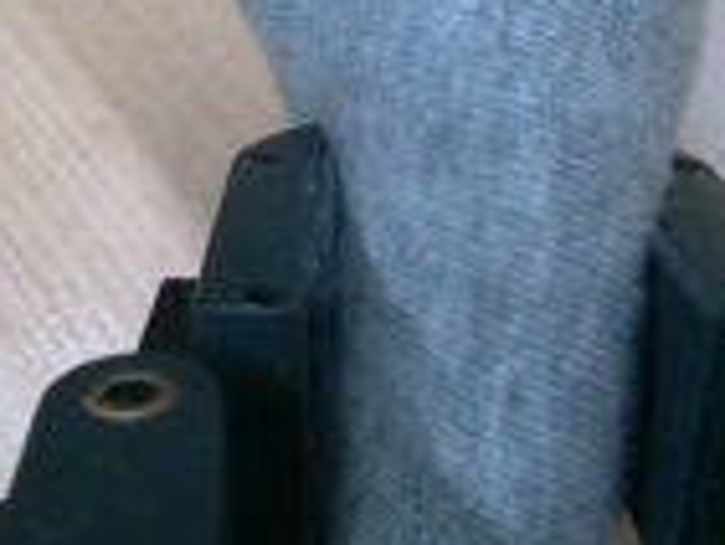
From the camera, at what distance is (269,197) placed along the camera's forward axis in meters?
0.087

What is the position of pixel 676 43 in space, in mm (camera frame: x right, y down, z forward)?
(23, -17, 82)

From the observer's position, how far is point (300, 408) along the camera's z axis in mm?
74

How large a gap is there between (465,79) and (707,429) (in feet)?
0.094

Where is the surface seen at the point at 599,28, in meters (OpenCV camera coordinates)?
(0.017, -0.017, 0.077)

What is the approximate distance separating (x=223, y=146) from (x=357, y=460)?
0.068m

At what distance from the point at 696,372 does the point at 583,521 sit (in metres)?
0.014

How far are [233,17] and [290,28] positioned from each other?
0.059 m

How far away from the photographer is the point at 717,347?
0.071 meters

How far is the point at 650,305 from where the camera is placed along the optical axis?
8.2 centimetres

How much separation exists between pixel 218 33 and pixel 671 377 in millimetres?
89

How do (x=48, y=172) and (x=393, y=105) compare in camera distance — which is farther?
(x=48, y=172)

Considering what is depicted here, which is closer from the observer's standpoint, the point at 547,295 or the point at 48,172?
the point at 547,295

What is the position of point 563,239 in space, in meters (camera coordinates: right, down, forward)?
(0.014, -0.002, 0.079)

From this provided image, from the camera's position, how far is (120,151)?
0.145 m

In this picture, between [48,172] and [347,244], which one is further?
[48,172]

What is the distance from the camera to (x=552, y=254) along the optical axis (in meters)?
0.079

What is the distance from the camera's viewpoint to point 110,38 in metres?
0.152

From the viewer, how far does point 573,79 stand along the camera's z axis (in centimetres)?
7.8

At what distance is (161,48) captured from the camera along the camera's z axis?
149mm

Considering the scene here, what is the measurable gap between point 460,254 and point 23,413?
75 mm
